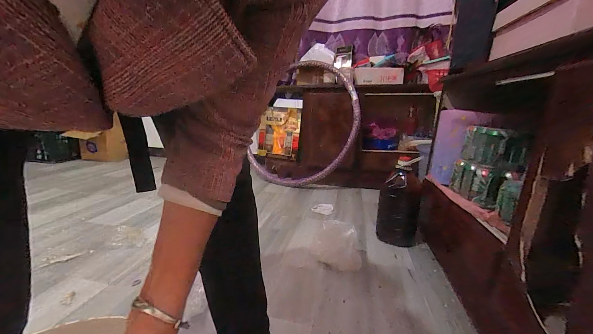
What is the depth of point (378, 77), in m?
1.666
